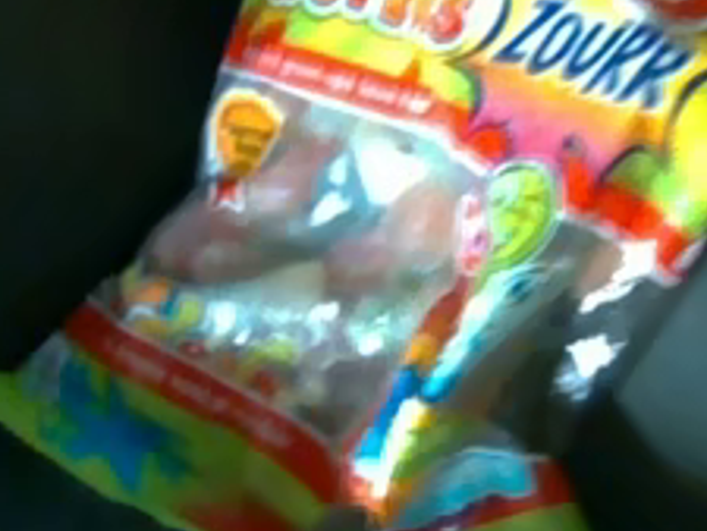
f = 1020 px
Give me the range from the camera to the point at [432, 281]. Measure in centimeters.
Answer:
19.9 cm
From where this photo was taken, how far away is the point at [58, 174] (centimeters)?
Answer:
23.7 cm
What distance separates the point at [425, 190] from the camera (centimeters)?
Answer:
20.2 cm
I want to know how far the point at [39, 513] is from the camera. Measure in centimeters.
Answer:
20.9 cm
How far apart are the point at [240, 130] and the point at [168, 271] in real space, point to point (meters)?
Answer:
0.035 m
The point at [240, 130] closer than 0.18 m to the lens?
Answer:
Nope
